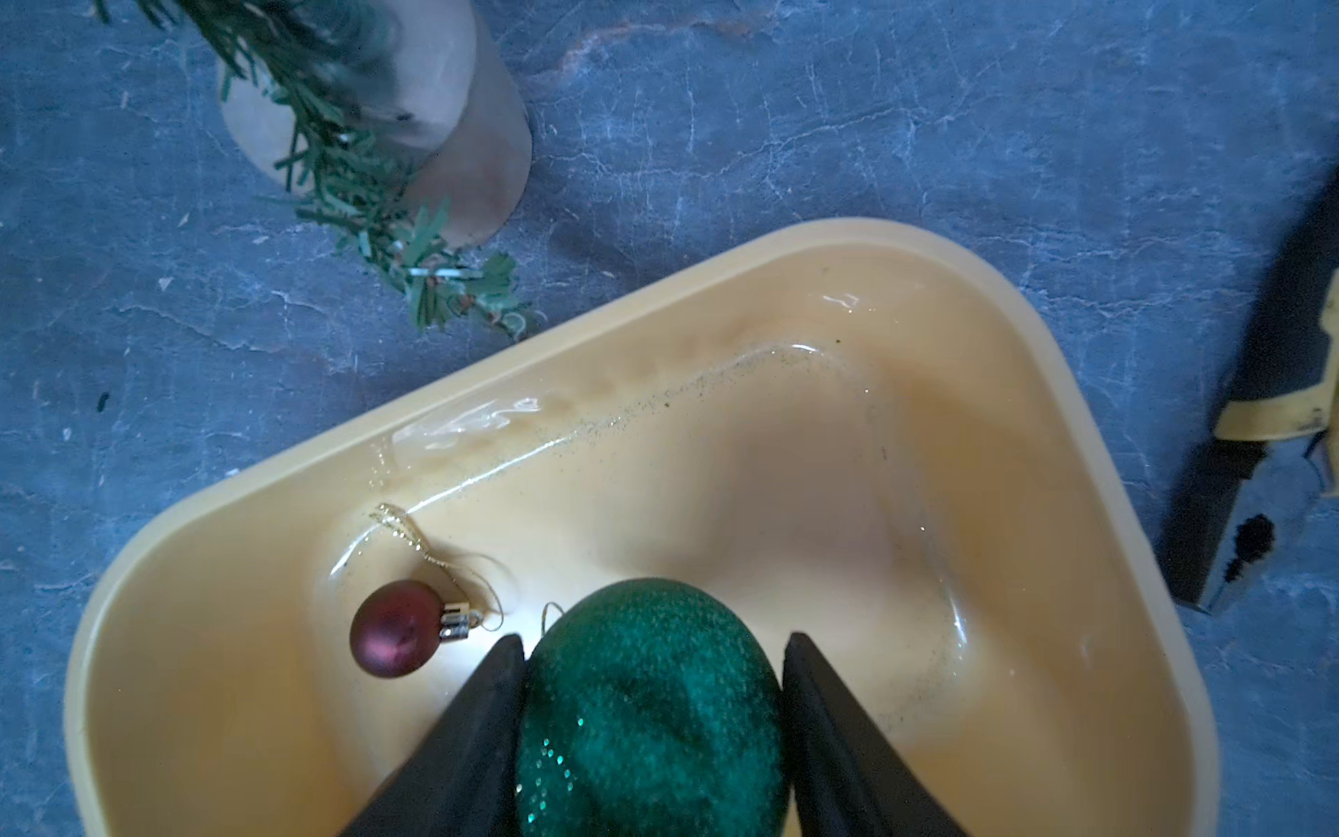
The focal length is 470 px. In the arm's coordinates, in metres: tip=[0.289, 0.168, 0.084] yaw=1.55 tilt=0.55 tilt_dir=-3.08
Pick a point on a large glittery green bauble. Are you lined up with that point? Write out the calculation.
Large glittery green bauble: pixel (648, 751)
Where the gripper would land: (662, 674)
Offset right in the image ≈ -0.001 m
Offset up in the image ≈ 0.000 m
Image right, in the arm's axes = (cos(yaw), sin(yaw)) = (cos(1.55), sin(1.55)) = (0.021, 1.000)
Image up, in the arm's axes = (-sin(yaw), cos(yaw)) = (-1.000, 0.021)
Move = offset right * image right + offset up * image up = -0.001 * (0.021, 1.000) + 0.000 * (-1.000, 0.021) = (0.000, -0.001) m
Target = tip + move = (0.289, 0.168) + (0.000, -0.001) = (0.289, 0.167) m
Distance to move = sqrt(0.000^2 + (-0.001)^2) = 0.001 m
Lined up (within 0.02 m)? 0.001 < 0.02, so yes
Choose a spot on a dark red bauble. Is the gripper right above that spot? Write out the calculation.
Dark red bauble: pixel (397, 620)
Where the gripper would land: (662, 674)
Offset right in the image ≈ -0.088 m
Offset up in the image ≈ -0.010 m, after correcting for the viewing angle (in raw pixels, the point is above the landing spot)
Image right, in the arm's axes = (cos(yaw), sin(yaw)) = (cos(1.55), sin(1.55)) = (0.021, 1.000)
Image up, in the arm's axes = (-sin(yaw), cos(yaw)) = (-1.000, 0.021)
Move = offset right * image right + offset up * image up = -0.088 * (0.021, 1.000) + (-0.010) * (-1.000, 0.021) = (0.008, -0.088) m
Target = tip + move = (0.289, 0.168) + (0.008, -0.088) = (0.297, 0.080) m
Distance to move = sqrt(0.008^2 + (-0.088)^2) = 0.088 m
Lined up (within 0.02 m)? 0.088 >= 0.02, so no
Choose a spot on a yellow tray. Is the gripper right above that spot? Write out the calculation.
Yellow tray: pixel (806, 431)
Where the gripper would land: (662, 674)
Offset right in the image ≈ 0.047 m
Offset up in the image ≈ 0.049 m
Image right, in the arm's axes = (cos(yaw), sin(yaw)) = (cos(1.55), sin(1.55)) = (0.021, 1.000)
Image up, in the arm's axes = (-sin(yaw), cos(yaw)) = (-1.000, 0.021)
Move = offset right * image right + offset up * image up = 0.047 * (0.021, 1.000) + 0.049 * (-1.000, 0.021) = (-0.048, 0.048) m
Target = tip + move = (0.289, 0.168) + (-0.048, 0.048) = (0.241, 0.216) m
Distance to move = sqrt((-0.048)^2 + 0.048^2) = 0.068 m
Lined up (within 0.02 m)? 0.068 >= 0.02, so no
